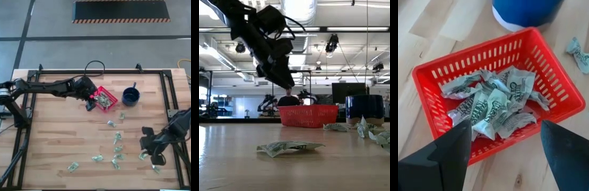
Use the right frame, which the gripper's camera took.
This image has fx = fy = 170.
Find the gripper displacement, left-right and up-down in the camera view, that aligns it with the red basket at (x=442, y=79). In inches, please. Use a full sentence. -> Before approaching the red basket at (x=442, y=79), the arm must first move 2.8 inches to the left and 0.1 inches up.
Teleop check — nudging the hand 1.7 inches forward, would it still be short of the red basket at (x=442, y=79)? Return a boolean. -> True
